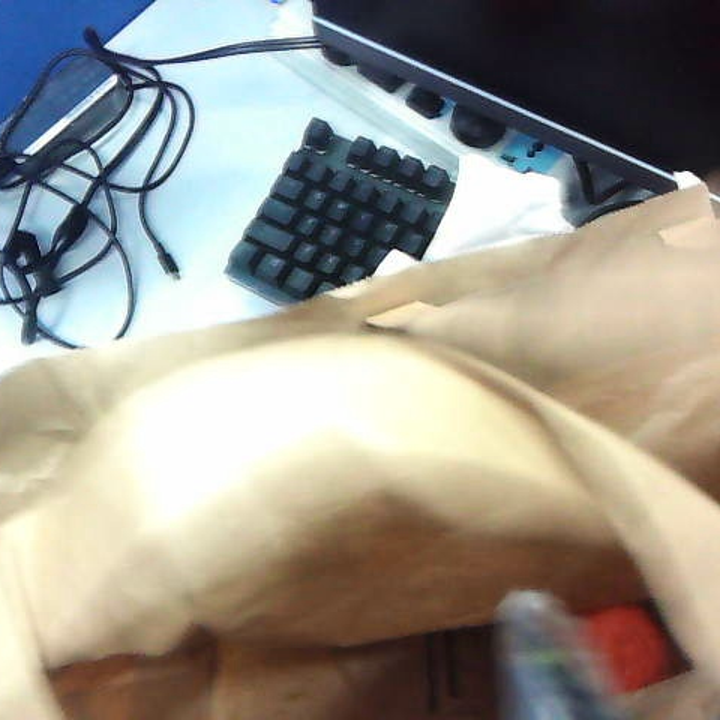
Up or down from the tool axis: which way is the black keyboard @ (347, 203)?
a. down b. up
a. down
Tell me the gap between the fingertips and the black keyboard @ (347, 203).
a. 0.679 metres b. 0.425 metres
b. 0.425 metres
